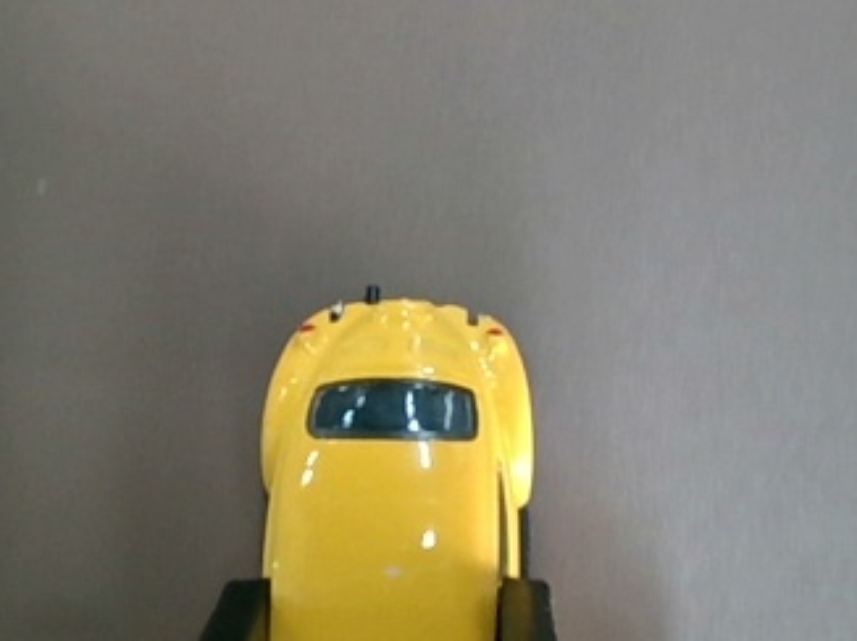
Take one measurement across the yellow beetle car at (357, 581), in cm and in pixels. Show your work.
Real span ≈ 3.2 cm
Edges: (266, 576), (497, 590)
Apparent span = sqrt((497 - 266)^2 + (590 - 576)^2) = 231 px
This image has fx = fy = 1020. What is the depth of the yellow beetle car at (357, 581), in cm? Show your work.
Depth = focal length * real span / apparent span = 1020 * 3.2 / 231 = 14.1 cm
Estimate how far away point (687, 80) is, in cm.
19.4
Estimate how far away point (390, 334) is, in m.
0.151
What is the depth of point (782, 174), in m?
0.190
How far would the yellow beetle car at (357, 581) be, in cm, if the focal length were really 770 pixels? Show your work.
Depth = focal length * real span / apparent span = 770 * 3.2 / 231 = 10.7 cm
